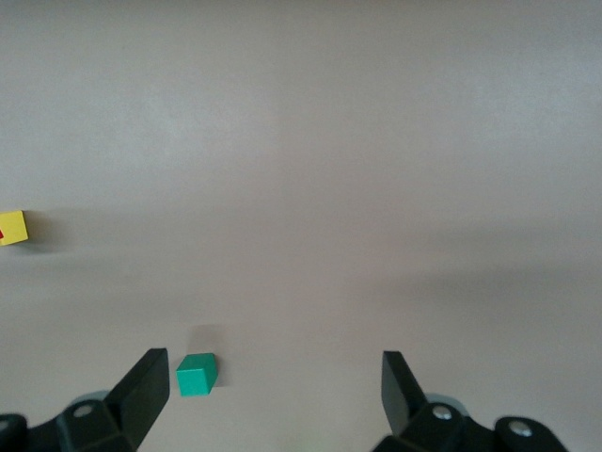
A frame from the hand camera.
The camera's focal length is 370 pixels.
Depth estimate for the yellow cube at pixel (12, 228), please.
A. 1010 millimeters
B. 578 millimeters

B

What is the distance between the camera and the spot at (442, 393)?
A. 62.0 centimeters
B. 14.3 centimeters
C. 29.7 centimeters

A

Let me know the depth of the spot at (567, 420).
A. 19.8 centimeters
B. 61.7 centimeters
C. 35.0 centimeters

B

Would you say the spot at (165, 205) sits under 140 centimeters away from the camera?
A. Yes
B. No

A

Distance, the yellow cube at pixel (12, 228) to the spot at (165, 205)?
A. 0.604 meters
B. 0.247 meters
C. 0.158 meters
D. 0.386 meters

B

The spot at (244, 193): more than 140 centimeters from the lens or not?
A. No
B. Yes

A

